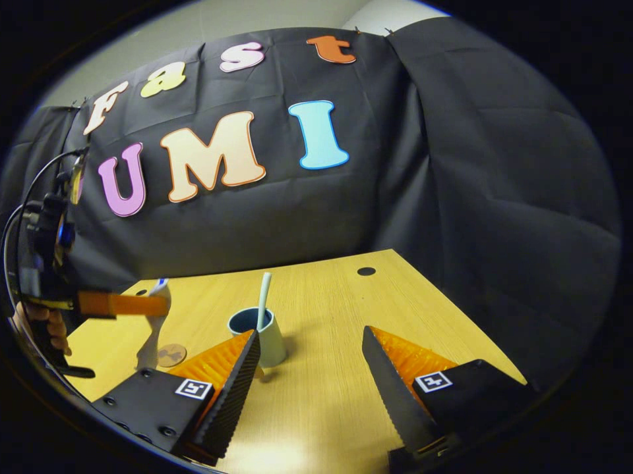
Looking at the surface at (211, 255) and the surface at (436, 361), what sits nearer the lens is the surface at (436, 361).
From the lens, the surface at (372, 276) is about 58cm away.
From where the picture was taken, the surface at (382, 266) is about 63cm away.
The surface at (372, 276) and the surface at (256, 389) are 45cm apart.
In the comparison between the surface at (252, 255) and the surface at (256, 389), the closer to the camera is the surface at (256, 389).
In this image, the depth of the surface at (189, 372) is roughly 7cm.
The estimated distance from the surface at (436, 361) to the surface at (211, 255) is 80cm.
